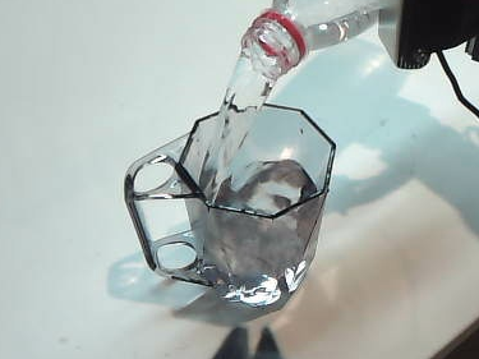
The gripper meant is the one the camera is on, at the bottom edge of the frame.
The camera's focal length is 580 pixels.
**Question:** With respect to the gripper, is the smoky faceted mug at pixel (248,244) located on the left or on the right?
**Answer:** left

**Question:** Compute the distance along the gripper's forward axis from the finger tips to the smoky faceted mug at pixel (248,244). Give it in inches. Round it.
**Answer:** 6 in

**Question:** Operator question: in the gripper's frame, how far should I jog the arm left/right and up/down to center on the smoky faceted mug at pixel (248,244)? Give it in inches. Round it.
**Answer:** 1 in to the left, then 5 in down

